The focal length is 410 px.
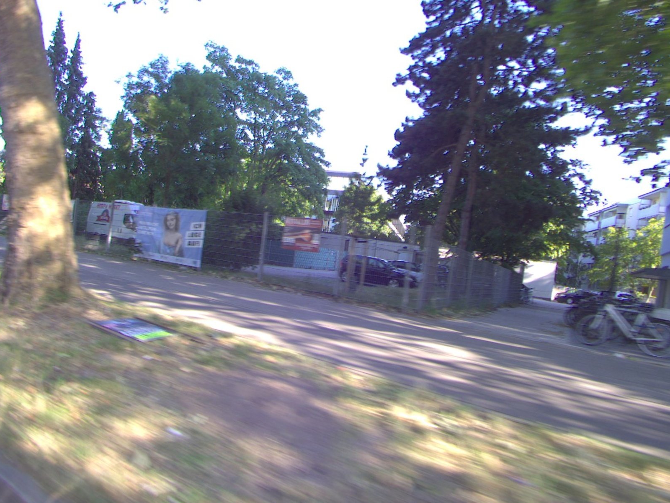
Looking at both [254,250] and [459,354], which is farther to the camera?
[254,250]

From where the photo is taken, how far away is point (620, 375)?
5.92 metres

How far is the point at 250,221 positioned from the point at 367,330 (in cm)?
830

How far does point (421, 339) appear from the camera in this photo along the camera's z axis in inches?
265

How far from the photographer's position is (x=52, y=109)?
5.34 meters

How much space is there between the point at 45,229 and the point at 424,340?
18.3 feet

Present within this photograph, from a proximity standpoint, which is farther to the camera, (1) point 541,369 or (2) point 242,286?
(2) point 242,286

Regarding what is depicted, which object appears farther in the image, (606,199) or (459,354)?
(606,199)

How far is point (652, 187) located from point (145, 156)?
20017 mm

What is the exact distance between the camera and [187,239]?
42.8 feet

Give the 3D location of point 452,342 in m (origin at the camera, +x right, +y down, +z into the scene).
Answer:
(1.91, 1.43, 6.79)

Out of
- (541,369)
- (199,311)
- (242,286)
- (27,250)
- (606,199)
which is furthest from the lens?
(606,199)

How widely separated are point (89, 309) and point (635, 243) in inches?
2430

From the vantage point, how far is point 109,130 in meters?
16.9

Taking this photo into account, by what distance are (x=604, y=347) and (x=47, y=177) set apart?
1037cm

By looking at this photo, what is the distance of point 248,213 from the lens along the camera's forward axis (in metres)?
13.8

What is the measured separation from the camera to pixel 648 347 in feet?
28.1

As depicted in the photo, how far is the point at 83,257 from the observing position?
13529 millimetres

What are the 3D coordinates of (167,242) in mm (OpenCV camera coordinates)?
(-5593, -304, 13563)

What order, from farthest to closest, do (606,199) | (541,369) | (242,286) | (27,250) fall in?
(606,199) > (242,286) > (541,369) > (27,250)

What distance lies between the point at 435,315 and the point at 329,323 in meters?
3.96

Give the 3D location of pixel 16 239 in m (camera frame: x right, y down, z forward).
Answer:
(-3.98, -0.14, 5.02)

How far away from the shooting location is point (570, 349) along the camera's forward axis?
756 cm
